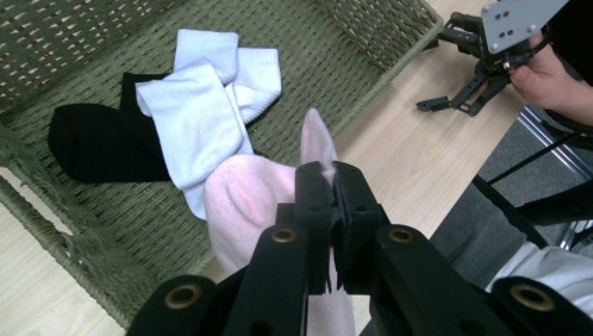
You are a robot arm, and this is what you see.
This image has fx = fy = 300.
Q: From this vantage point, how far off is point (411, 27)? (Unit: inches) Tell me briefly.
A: From the viewpoint of this photo, point (411, 27) is 12.9 inches away.
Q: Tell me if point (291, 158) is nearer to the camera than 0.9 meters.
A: Yes
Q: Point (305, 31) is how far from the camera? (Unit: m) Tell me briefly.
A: From the viewpoint of this photo, point (305, 31) is 0.393 meters away.
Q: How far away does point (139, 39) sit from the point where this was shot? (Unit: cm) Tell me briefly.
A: The range from the camera to point (139, 39) is 34.4 centimeters.
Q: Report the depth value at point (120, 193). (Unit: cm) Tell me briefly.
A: Measured from the camera, point (120, 193) is 31.4 centimeters away.
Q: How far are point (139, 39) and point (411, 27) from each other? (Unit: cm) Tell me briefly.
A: Between point (139, 39) and point (411, 27), the distance is 30.6 centimeters.
